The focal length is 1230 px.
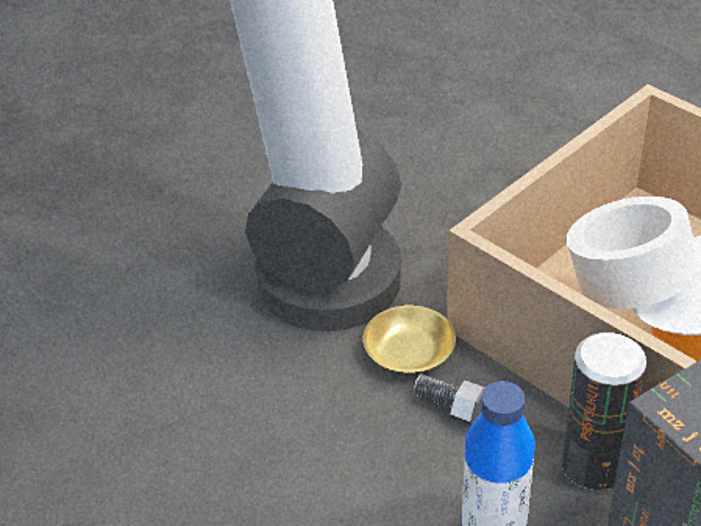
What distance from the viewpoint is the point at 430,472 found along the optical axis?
1010mm

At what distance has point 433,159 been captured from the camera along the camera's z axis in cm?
131.8

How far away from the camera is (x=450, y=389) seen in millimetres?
1044

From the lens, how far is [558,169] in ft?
3.668

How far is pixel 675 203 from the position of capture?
3.353ft

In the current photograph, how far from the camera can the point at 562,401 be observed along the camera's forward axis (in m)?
1.057

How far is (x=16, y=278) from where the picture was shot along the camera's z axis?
1200mm

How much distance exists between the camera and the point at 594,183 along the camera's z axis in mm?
1188
